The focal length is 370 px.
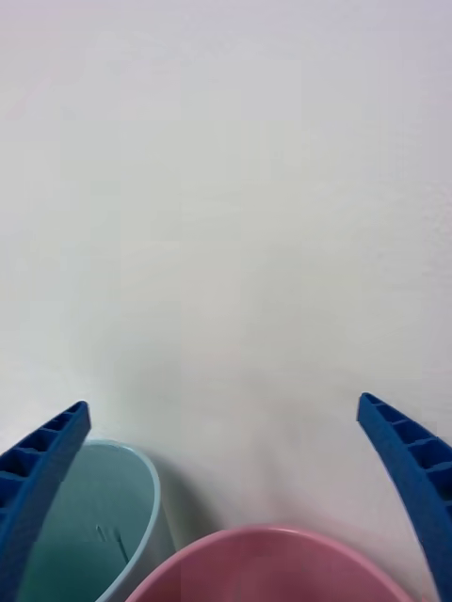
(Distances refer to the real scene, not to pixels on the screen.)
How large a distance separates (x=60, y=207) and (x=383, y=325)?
23.8cm

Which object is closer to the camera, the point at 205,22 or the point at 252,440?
the point at 205,22

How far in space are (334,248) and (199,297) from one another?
0.089 metres

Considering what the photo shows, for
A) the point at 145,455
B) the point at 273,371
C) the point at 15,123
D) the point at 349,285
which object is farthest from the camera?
the point at 145,455

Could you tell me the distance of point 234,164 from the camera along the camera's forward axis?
0.190m

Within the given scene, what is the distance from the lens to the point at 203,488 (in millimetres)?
299

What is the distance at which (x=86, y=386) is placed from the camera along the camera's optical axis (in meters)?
0.354

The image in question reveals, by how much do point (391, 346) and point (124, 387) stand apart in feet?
0.731

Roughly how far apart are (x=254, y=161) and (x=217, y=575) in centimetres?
24.5

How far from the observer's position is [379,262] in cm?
16.4

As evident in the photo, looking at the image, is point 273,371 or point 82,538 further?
point 82,538

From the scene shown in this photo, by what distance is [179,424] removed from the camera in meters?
0.289

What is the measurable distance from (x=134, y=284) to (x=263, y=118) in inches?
5.43

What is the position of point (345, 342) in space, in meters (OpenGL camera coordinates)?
(0.061, -0.019, -0.183)

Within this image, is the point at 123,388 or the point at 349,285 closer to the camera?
the point at 349,285

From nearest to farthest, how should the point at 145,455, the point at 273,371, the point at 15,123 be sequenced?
1. the point at 273,371
2. the point at 15,123
3. the point at 145,455

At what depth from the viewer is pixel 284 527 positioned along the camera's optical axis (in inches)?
8.76

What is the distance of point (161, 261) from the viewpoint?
0.236 m

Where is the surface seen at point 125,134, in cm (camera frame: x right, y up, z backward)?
(-5.9, 10.3, -22.4)

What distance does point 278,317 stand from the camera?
0.200 m

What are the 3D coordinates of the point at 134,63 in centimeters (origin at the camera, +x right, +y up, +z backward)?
(-4.9, 13.5, -20.5)

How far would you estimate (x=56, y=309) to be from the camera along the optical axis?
0.336m

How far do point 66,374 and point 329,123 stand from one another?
0.328 metres
